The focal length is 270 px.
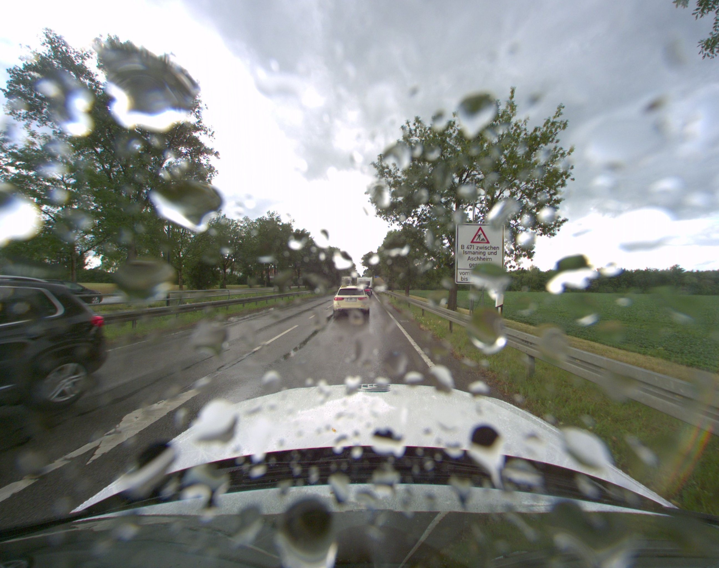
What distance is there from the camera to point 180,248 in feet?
108

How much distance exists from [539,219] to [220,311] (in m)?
19.4

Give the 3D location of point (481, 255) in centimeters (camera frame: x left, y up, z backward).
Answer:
(-484, 113, -1116)

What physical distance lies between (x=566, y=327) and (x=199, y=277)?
46668 millimetres

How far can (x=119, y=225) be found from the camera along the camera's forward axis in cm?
2306

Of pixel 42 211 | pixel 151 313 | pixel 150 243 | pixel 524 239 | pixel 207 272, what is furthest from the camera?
pixel 207 272

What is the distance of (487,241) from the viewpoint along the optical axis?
1113 centimetres

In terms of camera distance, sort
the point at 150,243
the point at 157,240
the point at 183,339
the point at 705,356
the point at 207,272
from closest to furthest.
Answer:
the point at 183,339, the point at 705,356, the point at 150,243, the point at 157,240, the point at 207,272

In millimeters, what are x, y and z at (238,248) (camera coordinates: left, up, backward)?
(22558, 6051, -48115)

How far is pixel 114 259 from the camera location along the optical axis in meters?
24.8

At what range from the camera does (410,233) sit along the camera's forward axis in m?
19.1

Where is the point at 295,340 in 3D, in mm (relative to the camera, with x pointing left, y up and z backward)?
(1895, -1563, -7324)

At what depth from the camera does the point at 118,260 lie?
82.2 feet

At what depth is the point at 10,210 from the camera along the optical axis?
58.6ft

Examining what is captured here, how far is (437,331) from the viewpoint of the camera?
7.47 m

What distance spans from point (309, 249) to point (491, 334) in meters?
54.3

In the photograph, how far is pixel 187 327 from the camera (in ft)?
32.9

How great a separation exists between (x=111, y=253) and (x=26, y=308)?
28.7 metres

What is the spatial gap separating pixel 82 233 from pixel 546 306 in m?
45.1

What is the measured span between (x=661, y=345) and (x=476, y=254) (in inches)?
356

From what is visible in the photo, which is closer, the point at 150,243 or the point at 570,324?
the point at 570,324

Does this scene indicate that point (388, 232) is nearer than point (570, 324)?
No

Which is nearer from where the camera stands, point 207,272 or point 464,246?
point 464,246
